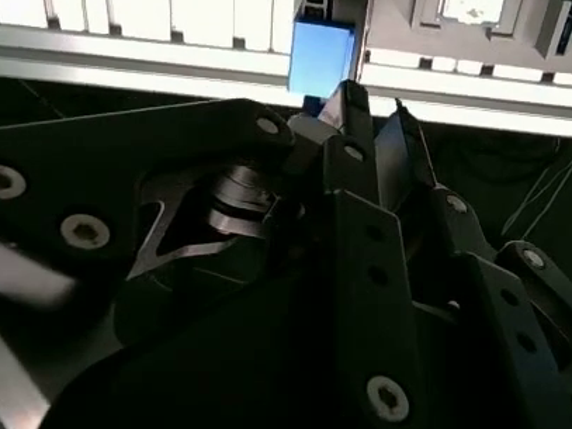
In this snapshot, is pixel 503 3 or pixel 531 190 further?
pixel 531 190

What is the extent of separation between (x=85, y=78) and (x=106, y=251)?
1.102 feet

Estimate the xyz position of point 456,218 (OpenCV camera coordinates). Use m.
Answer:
(0.037, 0.001, 0.118)

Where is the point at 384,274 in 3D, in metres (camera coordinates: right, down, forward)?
(0.015, 0.009, 0.086)

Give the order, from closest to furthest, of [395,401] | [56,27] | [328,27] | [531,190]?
[395,401] < [328,27] < [56,27] < [531,190]

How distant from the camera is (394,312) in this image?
79 mm

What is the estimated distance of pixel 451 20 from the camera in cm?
30.7

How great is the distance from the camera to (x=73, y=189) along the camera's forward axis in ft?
0.26

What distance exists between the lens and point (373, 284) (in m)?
0.08

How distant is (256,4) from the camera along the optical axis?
13.17 inches

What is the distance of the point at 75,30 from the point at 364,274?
0.34 meters

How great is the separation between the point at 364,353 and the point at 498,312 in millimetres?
30

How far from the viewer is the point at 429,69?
0.35 meters

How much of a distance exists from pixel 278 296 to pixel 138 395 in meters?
0.03

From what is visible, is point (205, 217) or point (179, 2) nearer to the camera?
point (205, 217)

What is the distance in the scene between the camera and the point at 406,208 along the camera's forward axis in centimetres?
12.7

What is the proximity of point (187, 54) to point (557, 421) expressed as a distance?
12.99 inches

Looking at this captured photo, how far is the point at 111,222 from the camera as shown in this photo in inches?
3.03

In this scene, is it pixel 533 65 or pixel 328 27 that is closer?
pixel 328 27

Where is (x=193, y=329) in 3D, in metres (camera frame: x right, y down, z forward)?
(-0.012, 0.015, 0.074)

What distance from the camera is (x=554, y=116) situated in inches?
13.91

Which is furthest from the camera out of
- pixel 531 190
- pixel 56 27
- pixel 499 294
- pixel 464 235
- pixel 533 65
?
pixel 531 190

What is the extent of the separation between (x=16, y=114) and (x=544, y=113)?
133.4 centimetres
